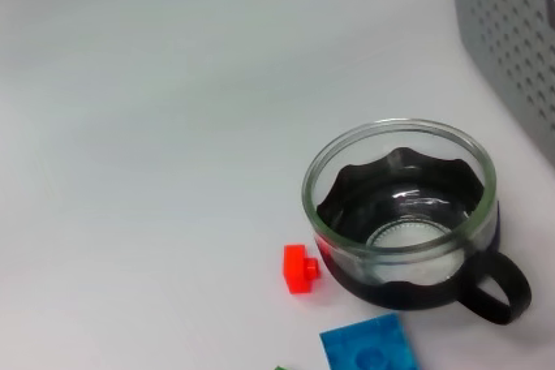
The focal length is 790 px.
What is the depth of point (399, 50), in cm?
45.1
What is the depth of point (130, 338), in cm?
36.2
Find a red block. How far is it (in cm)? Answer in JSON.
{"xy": [301, 266], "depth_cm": 34.5}
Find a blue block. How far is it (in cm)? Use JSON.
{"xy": [371, 356], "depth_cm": 30.5}
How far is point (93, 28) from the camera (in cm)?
59.2
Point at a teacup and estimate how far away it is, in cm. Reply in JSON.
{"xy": [401, 215], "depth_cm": 35.8}
